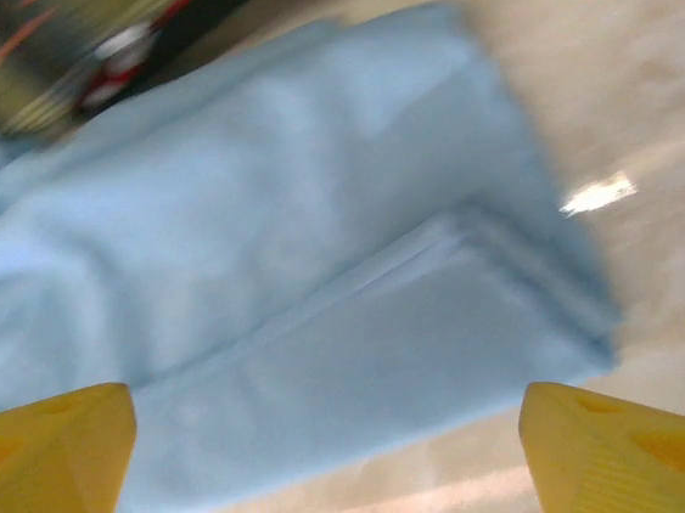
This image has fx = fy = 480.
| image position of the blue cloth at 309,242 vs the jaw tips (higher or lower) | higher |
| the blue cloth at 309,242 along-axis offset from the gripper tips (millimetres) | 143 |
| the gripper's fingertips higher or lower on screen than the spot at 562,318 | lower |
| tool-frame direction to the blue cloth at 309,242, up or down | down |
